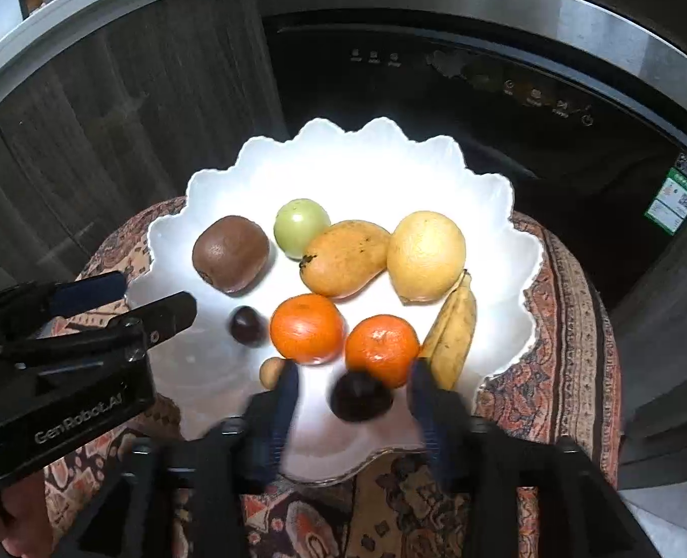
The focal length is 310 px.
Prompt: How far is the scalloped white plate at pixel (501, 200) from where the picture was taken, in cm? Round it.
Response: 20 centimeters.

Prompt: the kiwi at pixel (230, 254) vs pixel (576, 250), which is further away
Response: Farther: pixel (576, 250)

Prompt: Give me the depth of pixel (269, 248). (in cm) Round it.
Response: 25 centimeters from the camera.

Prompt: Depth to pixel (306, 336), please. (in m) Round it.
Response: 0.18 meters from the camera.

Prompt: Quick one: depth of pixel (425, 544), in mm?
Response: I'd say 133 millimeters.

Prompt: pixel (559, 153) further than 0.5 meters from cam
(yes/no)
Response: no

